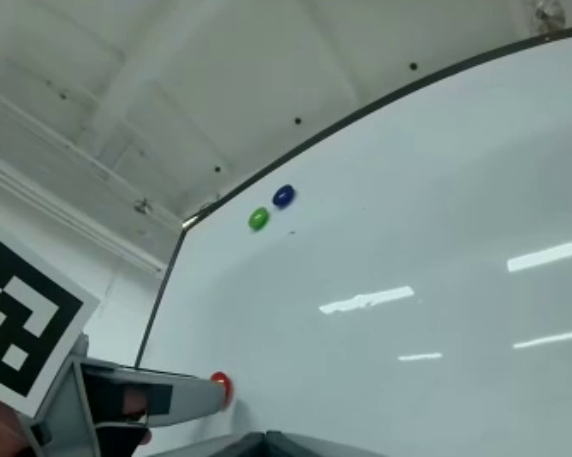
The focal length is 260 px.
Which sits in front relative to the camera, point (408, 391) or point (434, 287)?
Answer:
point (408, 391)
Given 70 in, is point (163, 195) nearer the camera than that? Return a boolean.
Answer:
false
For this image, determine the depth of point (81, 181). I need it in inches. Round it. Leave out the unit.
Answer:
94
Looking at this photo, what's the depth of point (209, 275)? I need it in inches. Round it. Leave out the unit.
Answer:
13
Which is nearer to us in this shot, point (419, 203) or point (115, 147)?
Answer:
point (419, 203)
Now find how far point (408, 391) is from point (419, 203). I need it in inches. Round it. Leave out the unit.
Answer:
5
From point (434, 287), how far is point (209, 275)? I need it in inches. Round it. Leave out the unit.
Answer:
11
